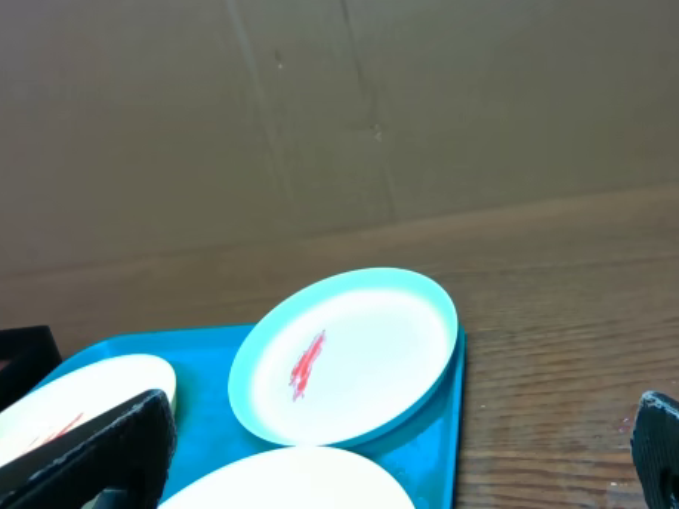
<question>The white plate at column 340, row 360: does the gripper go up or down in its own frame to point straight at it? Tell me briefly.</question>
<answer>You'd move down.</answer>
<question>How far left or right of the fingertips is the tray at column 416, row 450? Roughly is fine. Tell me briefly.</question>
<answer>1 centimeter to the right, more or less.</answer>
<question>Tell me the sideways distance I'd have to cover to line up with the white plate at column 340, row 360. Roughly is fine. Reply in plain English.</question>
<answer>Roughly 5 centimeters to the left for the white plate at column 340, row 360.</answer>
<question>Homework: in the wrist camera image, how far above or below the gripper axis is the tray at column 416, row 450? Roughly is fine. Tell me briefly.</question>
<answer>Approximately 18 centimeters down.</answer>
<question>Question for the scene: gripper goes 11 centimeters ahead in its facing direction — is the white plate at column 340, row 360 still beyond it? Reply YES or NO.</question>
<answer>YES</answer>
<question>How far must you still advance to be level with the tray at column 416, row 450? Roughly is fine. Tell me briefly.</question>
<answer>15 centimeters ahead.</answer>
